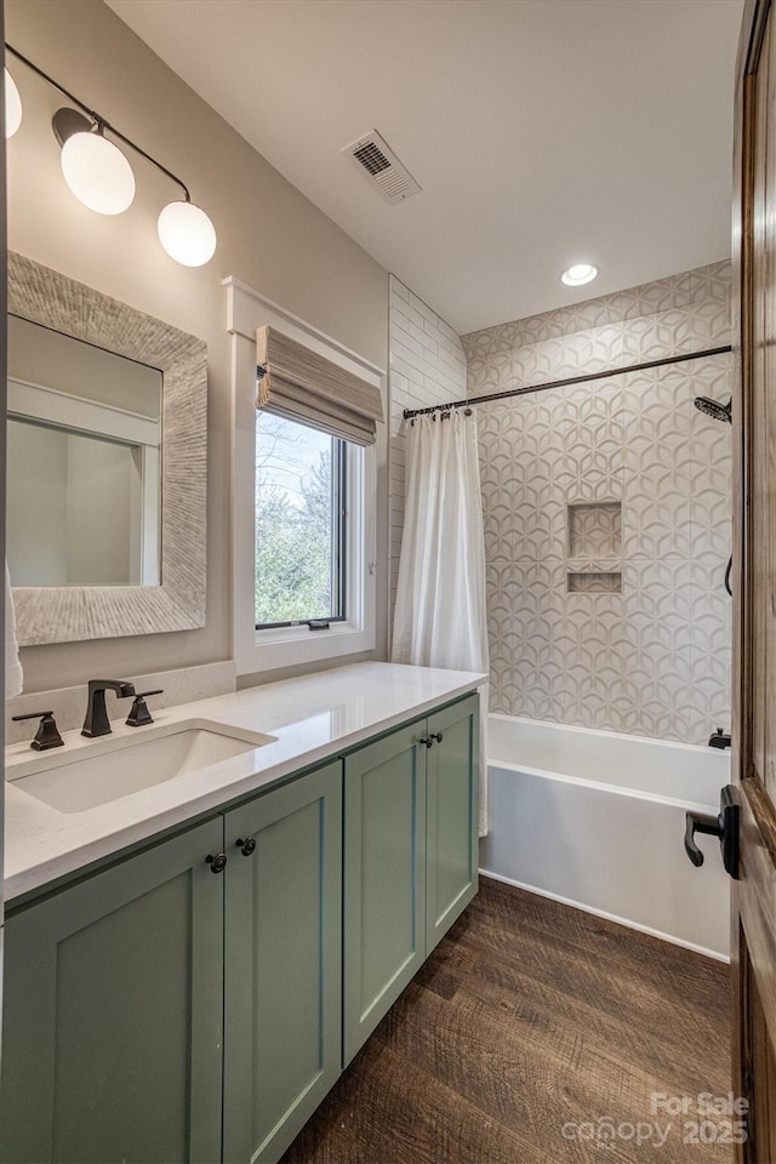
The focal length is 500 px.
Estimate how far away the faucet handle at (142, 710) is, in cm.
120.3
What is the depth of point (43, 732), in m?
1.037
